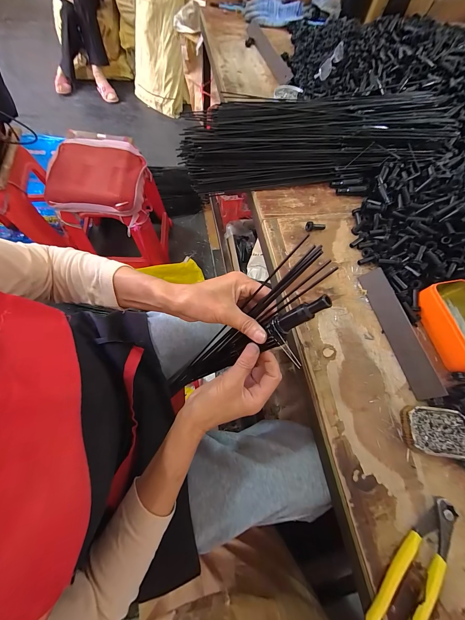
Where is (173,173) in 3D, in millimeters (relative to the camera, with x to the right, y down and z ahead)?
(-342, -785, 1351)

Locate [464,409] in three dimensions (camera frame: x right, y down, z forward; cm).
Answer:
(33.1, 14.2, 33.7)

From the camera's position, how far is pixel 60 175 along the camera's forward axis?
31.09 inches

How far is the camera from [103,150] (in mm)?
836

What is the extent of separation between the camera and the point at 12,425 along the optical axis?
173mm

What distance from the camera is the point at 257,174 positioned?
0.486 meters

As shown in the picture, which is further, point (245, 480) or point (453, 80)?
point (453, 80)

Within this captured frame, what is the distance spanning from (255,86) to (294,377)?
3.349ft

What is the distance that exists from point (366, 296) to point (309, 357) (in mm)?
160

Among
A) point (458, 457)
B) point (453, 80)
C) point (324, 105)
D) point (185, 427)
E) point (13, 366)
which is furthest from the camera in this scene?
point (453, 80)

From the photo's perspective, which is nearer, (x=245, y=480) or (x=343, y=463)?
(x=343, y=463)

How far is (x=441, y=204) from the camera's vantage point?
16.94 inches

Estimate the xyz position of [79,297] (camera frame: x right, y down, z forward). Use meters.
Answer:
(-0.229, -0.019, 0.350)

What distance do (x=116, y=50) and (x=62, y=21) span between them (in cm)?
29.1

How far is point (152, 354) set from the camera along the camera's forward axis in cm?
44.3

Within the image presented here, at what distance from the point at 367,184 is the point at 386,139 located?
0.316 feet

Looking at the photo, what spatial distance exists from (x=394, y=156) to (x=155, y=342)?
0.619 metres

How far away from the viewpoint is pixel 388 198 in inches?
18.52

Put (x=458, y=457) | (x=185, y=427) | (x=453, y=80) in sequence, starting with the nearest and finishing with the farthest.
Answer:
(x=185, y=427), (x=458, y=457), (x=453, y=80)

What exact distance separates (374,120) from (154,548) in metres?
0.821

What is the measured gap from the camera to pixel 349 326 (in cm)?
39.8

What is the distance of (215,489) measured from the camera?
357 mm

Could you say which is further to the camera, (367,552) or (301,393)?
(301,393)
